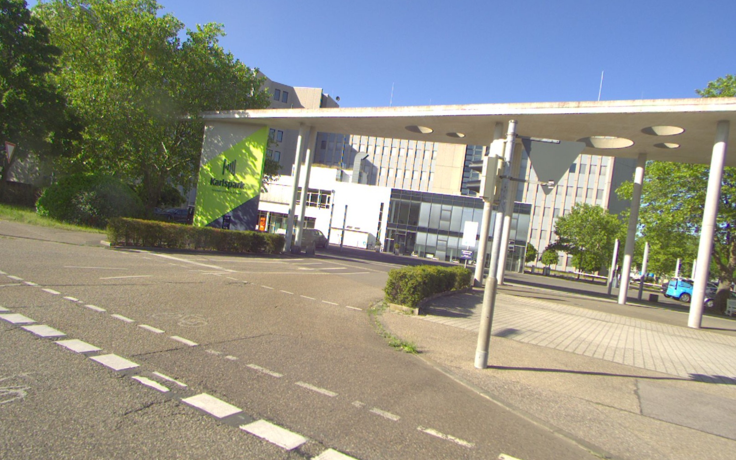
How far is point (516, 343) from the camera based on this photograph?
27.5 ft

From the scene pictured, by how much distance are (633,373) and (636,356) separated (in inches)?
81.4

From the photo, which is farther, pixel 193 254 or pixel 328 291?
pixel 193 254

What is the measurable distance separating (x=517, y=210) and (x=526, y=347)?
157 feet

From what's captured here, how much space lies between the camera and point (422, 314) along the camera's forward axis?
10.7 metres

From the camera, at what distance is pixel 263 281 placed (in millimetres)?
13230

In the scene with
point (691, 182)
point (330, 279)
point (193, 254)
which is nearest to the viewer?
point (330, 279)

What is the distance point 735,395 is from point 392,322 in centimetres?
550

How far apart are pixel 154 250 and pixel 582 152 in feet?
55.9

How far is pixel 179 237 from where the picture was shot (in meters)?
19.6

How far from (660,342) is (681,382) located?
6.16 m

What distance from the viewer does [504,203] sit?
20.4 feet

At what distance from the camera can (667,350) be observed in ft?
34.9

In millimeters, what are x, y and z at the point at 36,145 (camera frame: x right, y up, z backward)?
(-16919, 4126, -22790)

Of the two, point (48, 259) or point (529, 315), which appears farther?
point (529, 315)

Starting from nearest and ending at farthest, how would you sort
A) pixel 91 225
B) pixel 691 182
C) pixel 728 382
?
pixel 728 382, pixel 91 225, pixel 691 182

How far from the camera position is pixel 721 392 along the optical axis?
6745mm

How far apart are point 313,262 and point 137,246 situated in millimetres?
8740

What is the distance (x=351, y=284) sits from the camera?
16460mm

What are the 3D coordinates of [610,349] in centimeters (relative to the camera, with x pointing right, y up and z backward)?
(503, -239, -941)

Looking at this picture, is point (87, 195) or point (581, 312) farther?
point (87, 195)

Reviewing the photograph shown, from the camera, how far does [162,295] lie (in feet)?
28.0

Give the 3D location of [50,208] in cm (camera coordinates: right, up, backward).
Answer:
(-1691, 109, -2370)
